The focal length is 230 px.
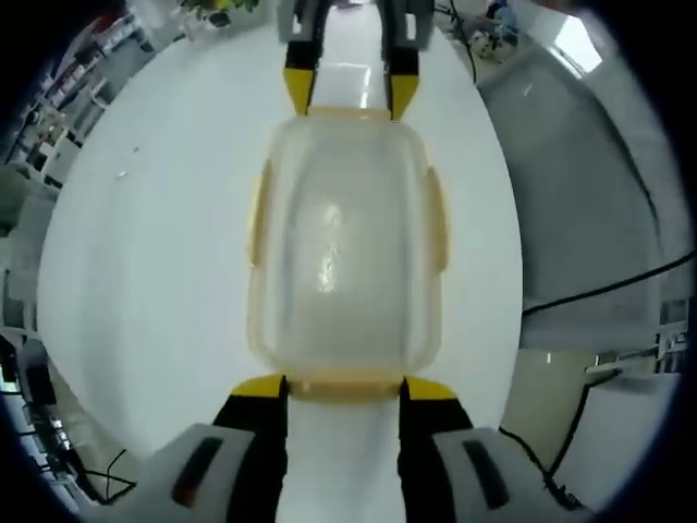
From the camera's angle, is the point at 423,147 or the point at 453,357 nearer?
the point at 453,357

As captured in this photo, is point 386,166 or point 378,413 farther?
point 386,166

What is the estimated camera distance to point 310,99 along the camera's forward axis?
0.432 ft

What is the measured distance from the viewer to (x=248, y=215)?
20.7cm

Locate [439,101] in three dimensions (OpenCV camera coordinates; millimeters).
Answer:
(137, -242, 242)

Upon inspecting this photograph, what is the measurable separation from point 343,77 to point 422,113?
132 mm

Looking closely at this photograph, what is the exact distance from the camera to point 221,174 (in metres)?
0.218

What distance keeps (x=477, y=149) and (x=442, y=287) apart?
0.188 meters

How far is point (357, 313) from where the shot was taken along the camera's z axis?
6.49 inches

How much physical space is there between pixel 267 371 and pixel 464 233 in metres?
0.225

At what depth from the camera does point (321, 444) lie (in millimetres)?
167

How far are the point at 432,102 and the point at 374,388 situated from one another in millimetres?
343

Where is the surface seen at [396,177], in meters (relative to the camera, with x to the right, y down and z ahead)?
(0.048, -0.085, 0.193)

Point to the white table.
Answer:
(142, 251)

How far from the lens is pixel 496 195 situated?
21.2 centimetres

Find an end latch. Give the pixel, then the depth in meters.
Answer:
[346,384], 0.110 meters

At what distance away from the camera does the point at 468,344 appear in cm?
18.3

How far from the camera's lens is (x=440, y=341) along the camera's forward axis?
0.604 ft

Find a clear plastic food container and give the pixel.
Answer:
[346, 245]

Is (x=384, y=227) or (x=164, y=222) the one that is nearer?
(x=384, y=227)
